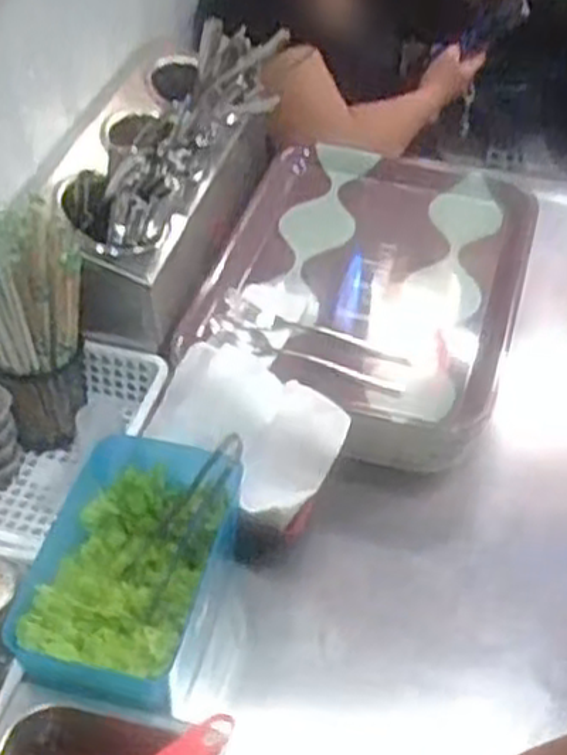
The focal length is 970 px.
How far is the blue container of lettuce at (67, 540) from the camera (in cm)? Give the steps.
Edge pixels: (173, 443), (87, 698)
Physical size ≈ 20.9 cm
Size in pixels = sqrt((173 - 87)^2 + (698 - 443)^2) = 269 px
Distance from the camera = focal length * physical size / size in pixels = 970 * 20.9 / 269 = 75.4 cm
